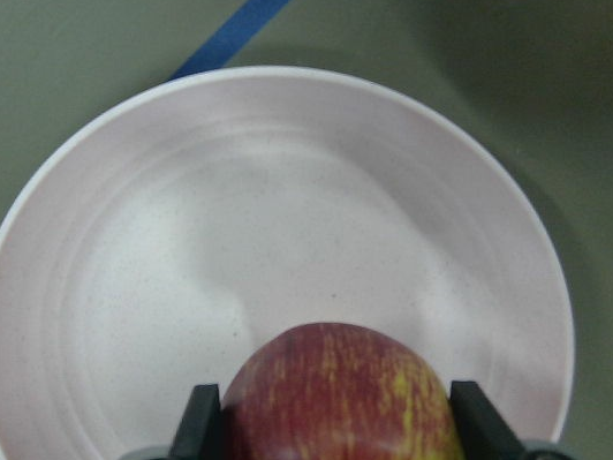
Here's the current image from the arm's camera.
<question>Tell me if the point at [320, 65] is beyond 86mm from the camera.
A: No
B: Yes</question>
<answer>B</answer>
<question>Work out whether the point at [99, 459] or the point at [326, 337] is the more distant one.
A: the point at [326, 337]
B: the point at [99, 459]</question>
<answer>B</answer>
<question>Camera-to-point at [33, 143] range?
A: 342mm
B: 187mm</question>
<answer>B</answer>
<question>In this picture, how far from the camera is the point at [44, 313]?
A: 187mm
B: 100mm
C: 54mm</question>
<answer>A</answer>
<question>Can you measure the point at [326, 337] to the point at [29, 99]?
A: 194mm
B: 131mm
C: 422mm
D: 286mm</question>
<answer>B</answer>
